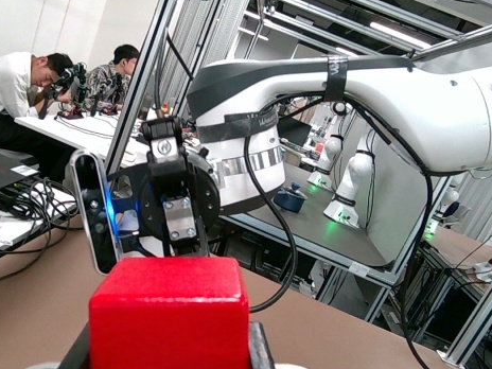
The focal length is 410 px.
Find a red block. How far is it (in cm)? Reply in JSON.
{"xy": [169, 316], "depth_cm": 11.9}
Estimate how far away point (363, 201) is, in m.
2.537
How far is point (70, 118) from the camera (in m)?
2.433
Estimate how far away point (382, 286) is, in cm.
195.3
